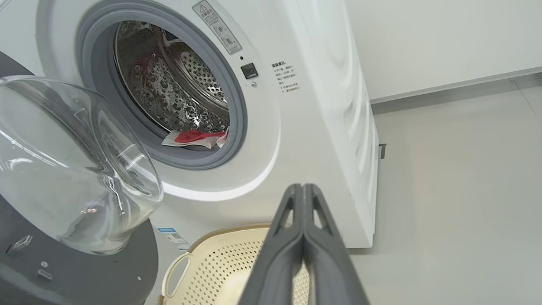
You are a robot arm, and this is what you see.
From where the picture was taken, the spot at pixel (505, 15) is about 78.1cm away.
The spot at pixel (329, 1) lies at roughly 59.8cm from the camera.
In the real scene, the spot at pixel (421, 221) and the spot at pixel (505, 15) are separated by 66.1cm, point to point.
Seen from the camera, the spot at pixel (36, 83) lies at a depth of 40.5cm.
